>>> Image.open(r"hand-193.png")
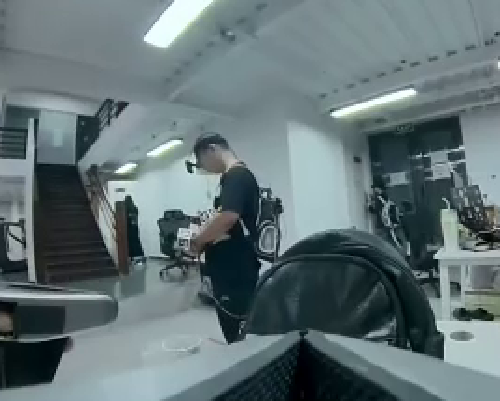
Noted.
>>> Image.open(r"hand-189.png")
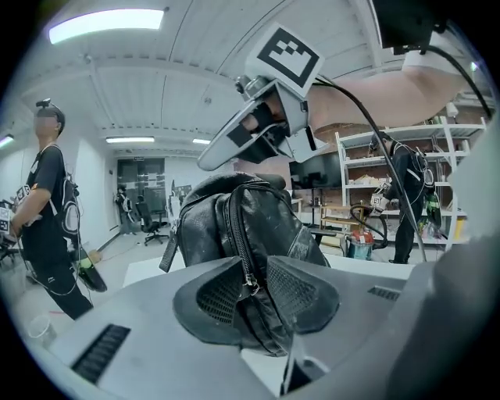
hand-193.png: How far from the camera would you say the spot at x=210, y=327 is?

Around 9.4 feet.

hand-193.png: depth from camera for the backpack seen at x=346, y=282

About 1.1 feet.

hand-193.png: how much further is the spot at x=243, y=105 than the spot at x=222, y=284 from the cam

The gap is 8.8 feet.

